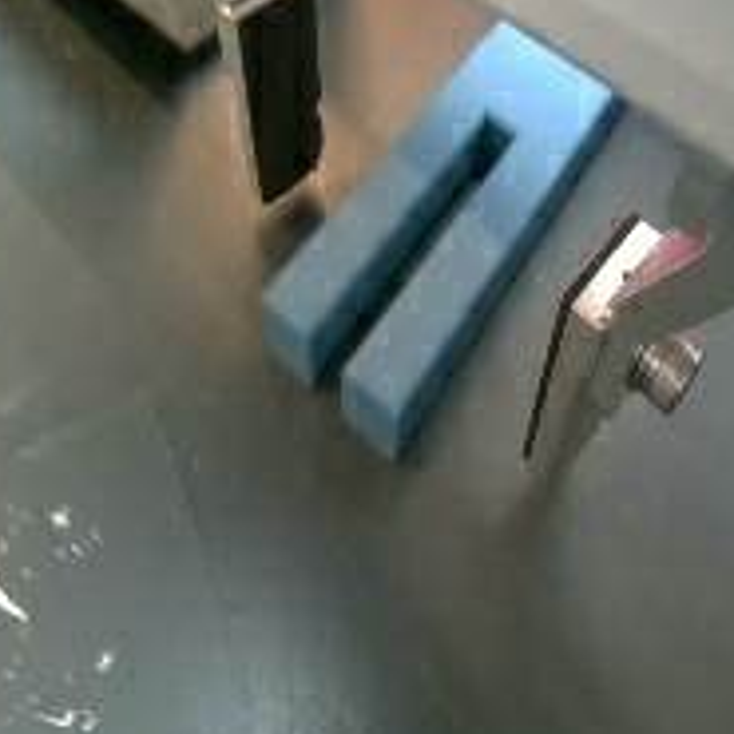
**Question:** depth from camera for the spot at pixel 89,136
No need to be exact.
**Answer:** 7 inches

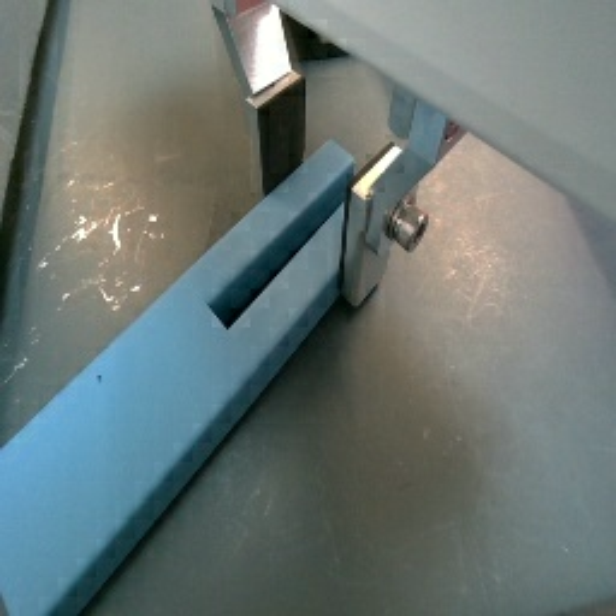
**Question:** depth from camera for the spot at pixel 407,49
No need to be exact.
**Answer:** 3 inches

